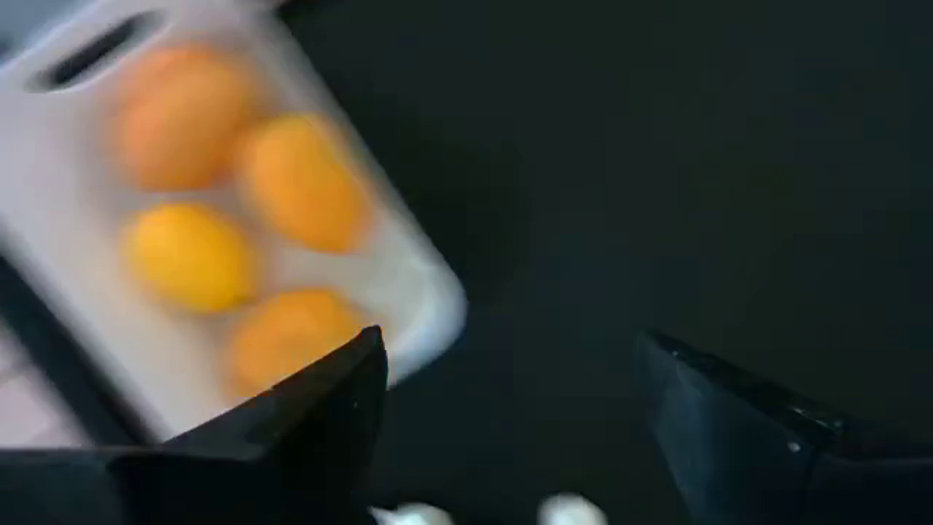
Is a left pan the correct fix for the orange fruit at (302, 184) being off-centre?
[A] yes
[B] no

A

Would the orange fruit at (302, 184) be on the right or left hand side of a person facing the camera head-on?
[A] right
[B] left

A

